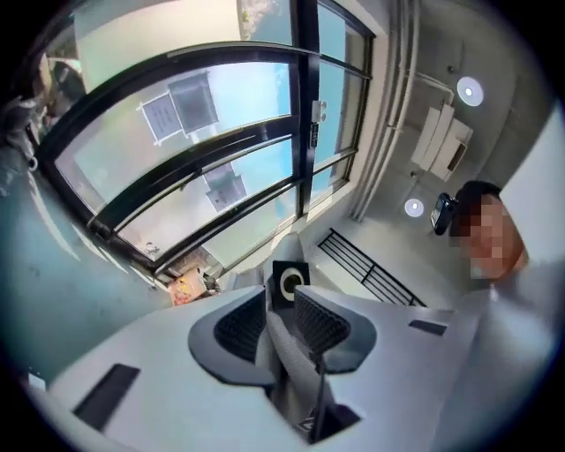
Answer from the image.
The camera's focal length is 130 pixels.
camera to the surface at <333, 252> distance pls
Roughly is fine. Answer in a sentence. That's 12 feet.
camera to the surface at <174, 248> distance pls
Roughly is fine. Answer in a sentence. That's 4 feet.
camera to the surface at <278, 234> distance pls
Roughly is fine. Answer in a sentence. That's 8 feet.
